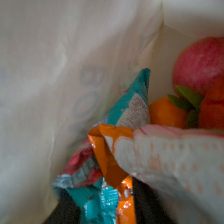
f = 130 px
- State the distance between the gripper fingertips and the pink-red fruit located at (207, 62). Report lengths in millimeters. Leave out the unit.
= 113
